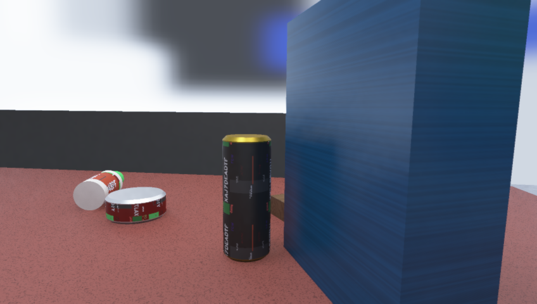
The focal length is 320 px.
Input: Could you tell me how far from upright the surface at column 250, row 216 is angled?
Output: 0°
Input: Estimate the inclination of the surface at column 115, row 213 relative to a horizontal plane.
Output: 90°
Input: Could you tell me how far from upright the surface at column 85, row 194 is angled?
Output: 0°
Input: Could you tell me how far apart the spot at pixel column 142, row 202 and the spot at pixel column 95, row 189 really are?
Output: 11.4 centimeters
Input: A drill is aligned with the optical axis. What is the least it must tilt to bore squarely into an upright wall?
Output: 8°
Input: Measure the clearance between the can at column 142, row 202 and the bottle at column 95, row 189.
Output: 2.3 centimeters
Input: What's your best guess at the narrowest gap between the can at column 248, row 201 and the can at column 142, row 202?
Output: 14.7 centimeters
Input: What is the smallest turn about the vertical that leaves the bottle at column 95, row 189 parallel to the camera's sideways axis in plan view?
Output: 83°
